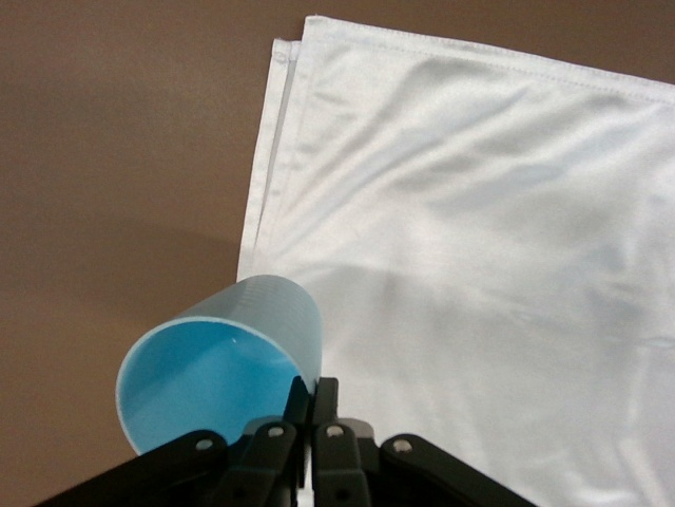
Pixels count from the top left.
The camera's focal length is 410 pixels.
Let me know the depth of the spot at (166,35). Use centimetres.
approx. 24.7 cm
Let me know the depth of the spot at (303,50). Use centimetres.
approx. 24.1 cm
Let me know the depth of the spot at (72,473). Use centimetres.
approx. 33.6 cm
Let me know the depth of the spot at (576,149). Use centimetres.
approx. 24.5 cm
